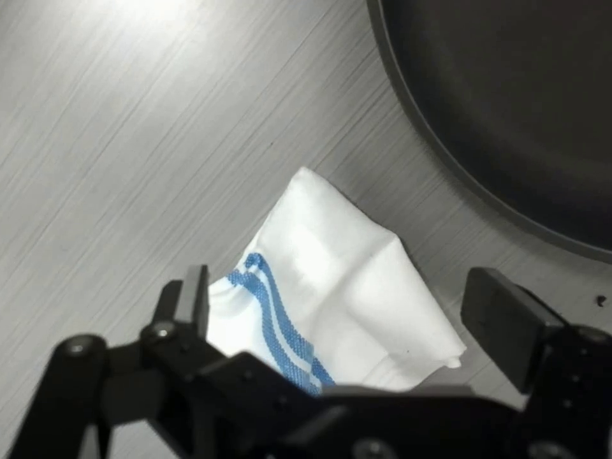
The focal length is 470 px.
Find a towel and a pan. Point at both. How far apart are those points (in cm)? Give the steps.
Towel: pixel (348, 273), depth ≈ 27.7 cm
Pan: pixel (540, 115), depth ≈ 25.3 cm
Gap across the image ≈ 13.2 cm
Depth gap = 27.7 - 25.3 = 2.4 cm
Distance = √(gap across the image² + depth gap²) = √(13.2² + 2.4²) = 13.4 cm
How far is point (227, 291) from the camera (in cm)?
29.5
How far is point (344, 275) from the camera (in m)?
0.28
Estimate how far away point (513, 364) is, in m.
0.13
